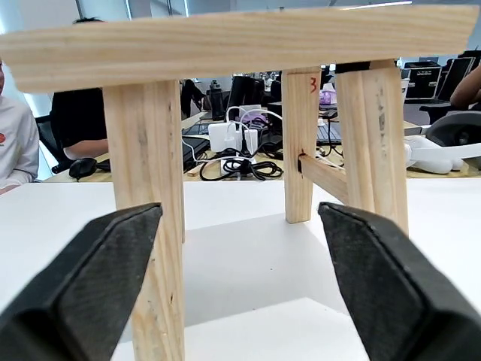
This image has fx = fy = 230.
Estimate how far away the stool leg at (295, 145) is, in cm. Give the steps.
True size ≈ 4.1 cm
Edge pixels: (282, 145), (315, 145)
Size in pixels = 315 - 282 = 33 px
Depth = focal length · true size / size in pixels = 230 · 4.1 / 33 = 28.6 cm
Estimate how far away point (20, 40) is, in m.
0.084
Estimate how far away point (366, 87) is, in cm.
13.5
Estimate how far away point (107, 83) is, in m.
0.097
